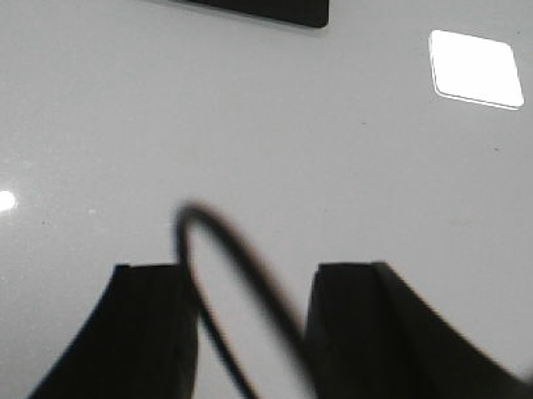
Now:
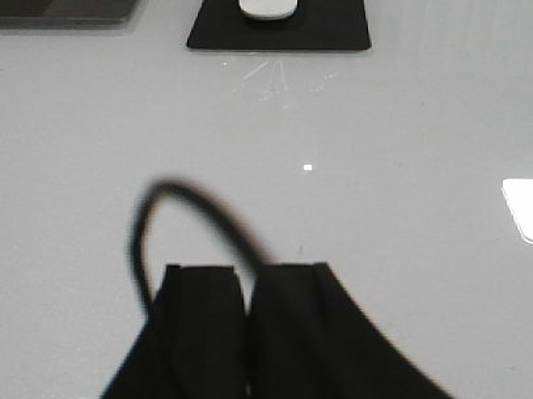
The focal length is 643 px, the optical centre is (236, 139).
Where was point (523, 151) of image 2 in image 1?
[447, 205]
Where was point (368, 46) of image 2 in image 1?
[325, 22]
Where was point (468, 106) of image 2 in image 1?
[408, 133]
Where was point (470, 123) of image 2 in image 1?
[405, 158]
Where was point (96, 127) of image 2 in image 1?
[11, 102]
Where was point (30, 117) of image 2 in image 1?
out of view
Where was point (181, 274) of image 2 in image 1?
on the gripper
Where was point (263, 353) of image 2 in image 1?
on the gripper
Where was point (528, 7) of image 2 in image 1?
out of view
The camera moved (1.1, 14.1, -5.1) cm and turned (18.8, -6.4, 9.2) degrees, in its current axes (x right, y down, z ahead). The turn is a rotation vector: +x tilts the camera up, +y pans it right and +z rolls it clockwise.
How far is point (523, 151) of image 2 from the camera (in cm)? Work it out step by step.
Match in image 1: (447, 205)
Lens distortion: small
Without the rotation = (447, 205) rotated by (-18.8, 6.4, -9.2) degrees = (580, 395)
Parallax in y = 395 − 151 = 244 px
Pixels from centre = 395 − 139 = 256 px
Depth = (focal length × move down − pixels from centre × move ahead) / parallax = (643 × 14.1 − 256 × (-5.1)) / 244 = (9066.3 − (-1305.6)) / 244 = 10371.9 / 244 = 42.5 cm
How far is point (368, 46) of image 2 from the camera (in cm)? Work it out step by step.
Match in image 1: (325, 22)
Lens distortion: small
Without the rotation = (325, 22) rotated by (-18.8, 6.4, -9.2) degrees = (396, 215)
Parallax in y = 215 − 46 = 169 px
Pixels from centre = 215 − 139 = 76 px
Depth = (focal length × move down − pixels from centre × move ahead) / parallax = (643 × 14.1 − 76 × (-5.1)) / 169 = (9066.3 − (-387.6)) / 169 = 9453.9 / 169 = 55.9 cm
